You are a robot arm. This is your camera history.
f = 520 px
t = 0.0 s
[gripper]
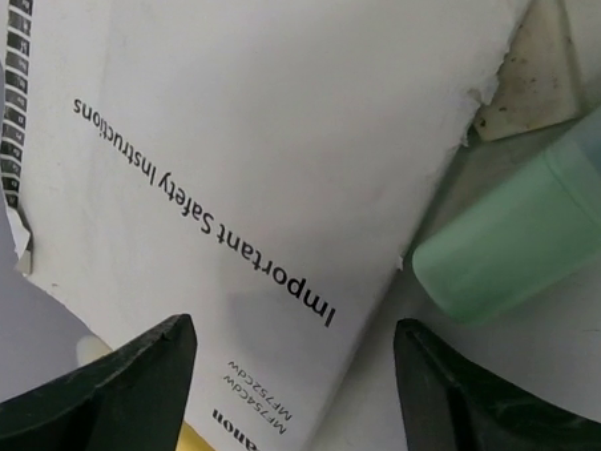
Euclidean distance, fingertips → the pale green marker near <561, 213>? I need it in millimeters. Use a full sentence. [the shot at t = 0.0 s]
The separation between the fingertips and the pale green marker near <561, 213> measures 78mm.
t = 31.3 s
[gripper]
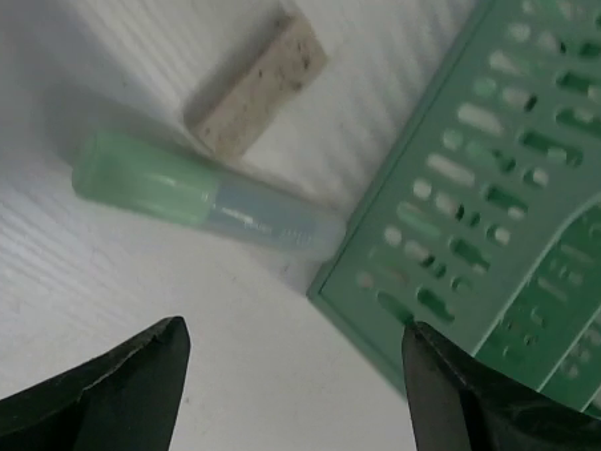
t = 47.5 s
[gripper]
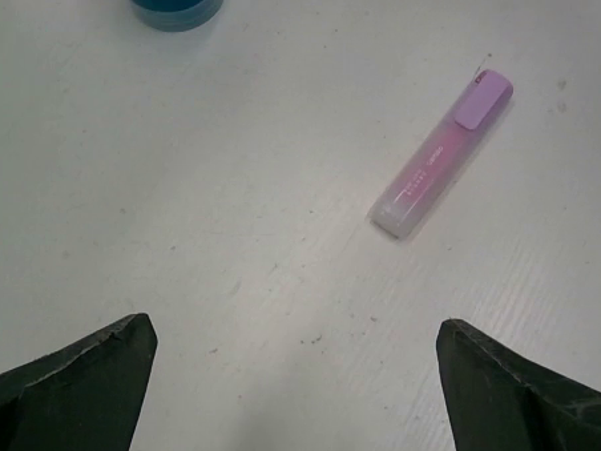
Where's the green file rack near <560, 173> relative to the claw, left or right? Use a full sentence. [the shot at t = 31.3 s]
Measured against the claw, the green file rack near <560, 173> lies right.
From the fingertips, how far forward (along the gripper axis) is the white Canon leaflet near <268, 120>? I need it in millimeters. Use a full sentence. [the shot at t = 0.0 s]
Only counting the approach direction, the white Canon leaflet near <268, 120> is forward of the fingertip plane by 53mm.
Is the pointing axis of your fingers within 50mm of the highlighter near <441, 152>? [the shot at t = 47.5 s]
no
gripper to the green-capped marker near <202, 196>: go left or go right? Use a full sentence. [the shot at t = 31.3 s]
The green-capped marker near <202, 196> is positioned to the gripper's left.
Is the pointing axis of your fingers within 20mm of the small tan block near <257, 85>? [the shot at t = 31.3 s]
no
